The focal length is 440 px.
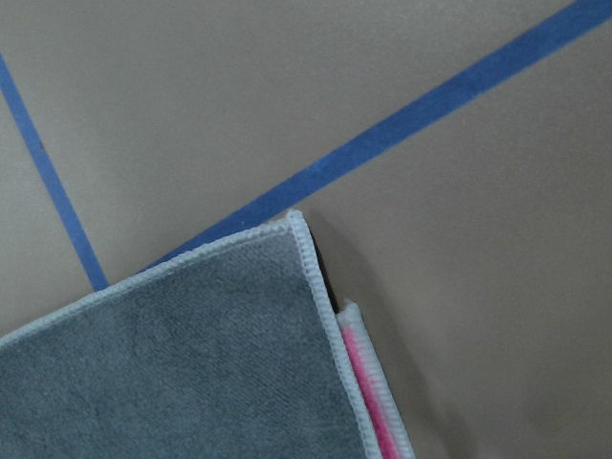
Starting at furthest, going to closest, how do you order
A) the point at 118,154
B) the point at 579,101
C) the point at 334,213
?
the point at 118,154, the point at 334,213, the point at 579,101

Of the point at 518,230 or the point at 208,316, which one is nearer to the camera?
the point at 518,230

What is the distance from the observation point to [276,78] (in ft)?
0.57

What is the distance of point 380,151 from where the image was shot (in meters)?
0.16

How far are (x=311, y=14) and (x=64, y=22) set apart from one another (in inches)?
4.95

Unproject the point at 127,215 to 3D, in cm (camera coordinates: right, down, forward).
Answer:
(-8.3, -0.6, 20.5)

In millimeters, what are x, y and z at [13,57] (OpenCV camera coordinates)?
(-149, -87, 223)

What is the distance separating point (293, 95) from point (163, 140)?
0.06 metres

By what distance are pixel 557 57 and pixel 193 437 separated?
20.3 cm

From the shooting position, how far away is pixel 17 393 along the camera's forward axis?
0.753 ft

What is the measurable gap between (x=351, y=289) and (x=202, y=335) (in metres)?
0.07

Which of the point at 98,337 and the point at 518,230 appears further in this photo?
the point at 98,337

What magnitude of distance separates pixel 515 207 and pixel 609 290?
1.50 inches

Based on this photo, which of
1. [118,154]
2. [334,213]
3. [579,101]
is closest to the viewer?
[579,101]

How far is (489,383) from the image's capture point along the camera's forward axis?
0.508 ft

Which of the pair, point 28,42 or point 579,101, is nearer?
point 579,101

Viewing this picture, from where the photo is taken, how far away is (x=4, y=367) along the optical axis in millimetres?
230

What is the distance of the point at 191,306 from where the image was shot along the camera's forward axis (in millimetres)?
189

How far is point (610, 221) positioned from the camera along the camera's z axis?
0.451ft

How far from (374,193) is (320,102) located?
40 millimetres

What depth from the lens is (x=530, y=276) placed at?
0.15 metres

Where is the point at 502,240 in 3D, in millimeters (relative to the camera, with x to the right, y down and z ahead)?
(66, 4, 149)

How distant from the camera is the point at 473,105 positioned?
0.15 metres
